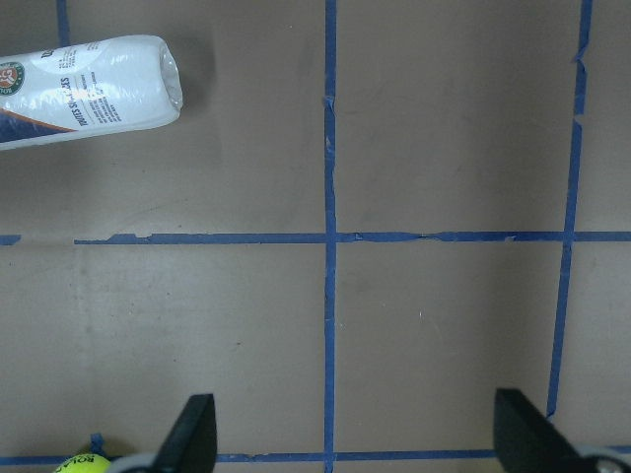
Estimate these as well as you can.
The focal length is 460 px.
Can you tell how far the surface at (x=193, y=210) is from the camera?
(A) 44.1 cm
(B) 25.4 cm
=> (A) 44.1 cm
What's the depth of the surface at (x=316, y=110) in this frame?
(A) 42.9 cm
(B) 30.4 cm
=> (A) 42.9 cm
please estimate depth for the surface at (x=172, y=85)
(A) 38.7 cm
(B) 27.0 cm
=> (A) 38.7 cm
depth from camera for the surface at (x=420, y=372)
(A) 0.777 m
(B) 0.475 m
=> (B) 0.475 m
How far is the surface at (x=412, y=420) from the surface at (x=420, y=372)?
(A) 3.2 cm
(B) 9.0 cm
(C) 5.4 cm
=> (C) 5.4 cm
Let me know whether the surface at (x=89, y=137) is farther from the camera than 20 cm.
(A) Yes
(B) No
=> (A) Yes
